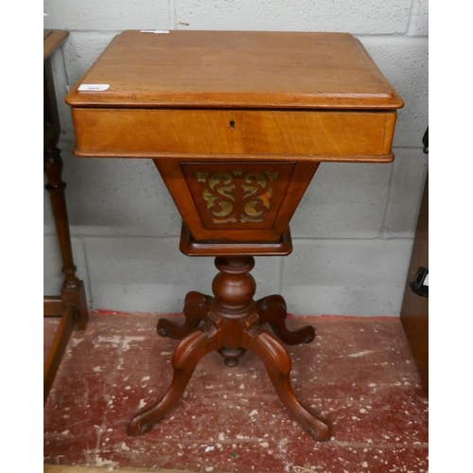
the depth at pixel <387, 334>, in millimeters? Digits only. 2112
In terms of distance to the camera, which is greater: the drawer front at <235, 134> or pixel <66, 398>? pixel <66, 398>
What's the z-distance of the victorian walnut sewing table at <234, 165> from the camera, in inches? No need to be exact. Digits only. 59
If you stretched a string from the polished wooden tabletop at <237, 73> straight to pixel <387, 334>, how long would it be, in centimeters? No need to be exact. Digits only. 93
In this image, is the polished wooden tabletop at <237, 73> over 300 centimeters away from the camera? No.
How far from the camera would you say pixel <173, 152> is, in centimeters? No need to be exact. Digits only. 138
